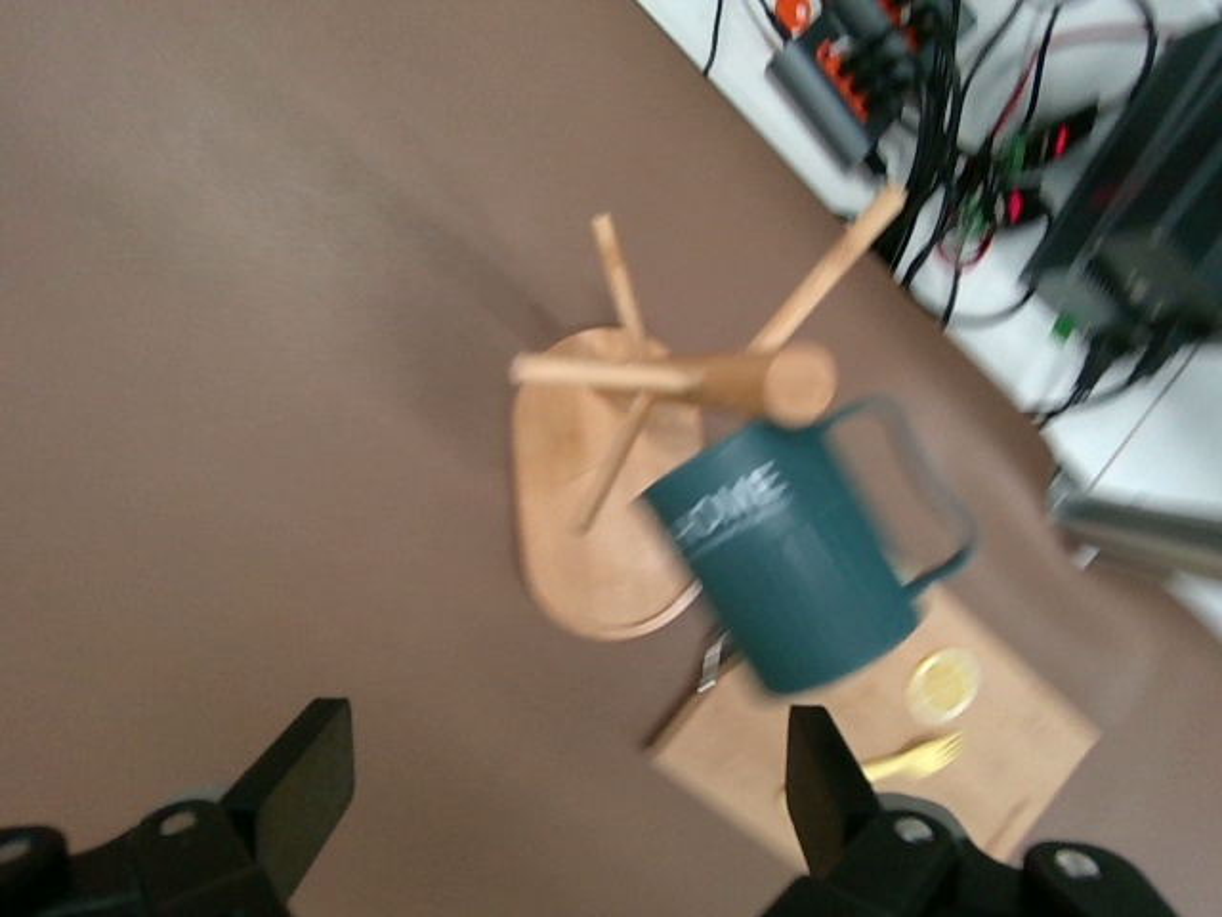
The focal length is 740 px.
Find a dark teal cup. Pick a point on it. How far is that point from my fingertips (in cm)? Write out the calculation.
Where the fingertips would meet: at (570, 746), depth ≈ 16.4 cm
Dark teal cup: at (766, 516), depth ≈ 24.9 cm
Forward = object depth - fingertip depth = 24.9 - 16.4 = 8.5 cm
Right of the fingertips ≈ 6.1 cm
Down from the fingertips ≈ -4.5 cm
Distance = √(forward² + right² + down²) = √(8.5² + 6.1² + (-4.5)²) = 11.4 cm
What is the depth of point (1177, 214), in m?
0.480
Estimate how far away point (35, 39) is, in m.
0.413
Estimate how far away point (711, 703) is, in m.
0.546
